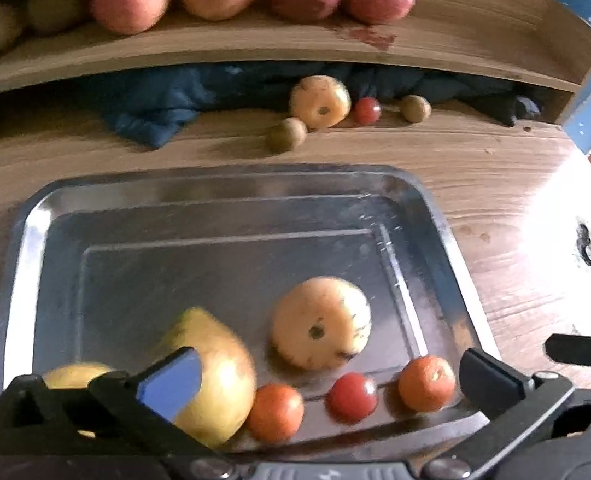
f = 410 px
Input: camera to point (312, 132) longer than camera to point (17, 300)? True or false?
Output: True
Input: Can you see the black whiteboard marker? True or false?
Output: False
Input: Point to a cherry tomato, then give the depth in centimeters. Write "NOT_FOUND" for anything that's not in the picture.
Output: (351, 396), 20.0 centimetres
Input: What's the camera's distance to the yellow pear-shaped fruit at (218, 382)? Measure in centimeters. Write "NOT_FOUND" for anything that's not in the picture.
Output: 16.5
Input: Give a pixel on the steel tray, and its distance along the optical axis in centimeters. Write "NOT_FOUND" for anything that's not in the picture.
Output: (26, 257), 22.3 centimetres
